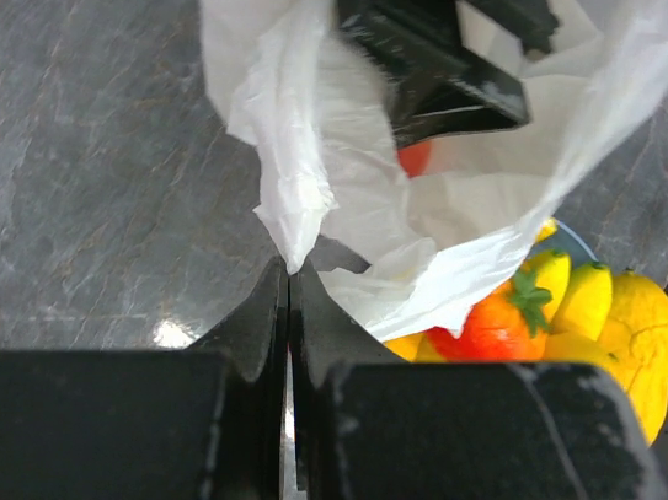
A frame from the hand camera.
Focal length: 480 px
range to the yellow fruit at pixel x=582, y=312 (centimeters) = 30.6
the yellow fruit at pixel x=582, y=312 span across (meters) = 0.029
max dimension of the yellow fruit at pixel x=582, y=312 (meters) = 0.046
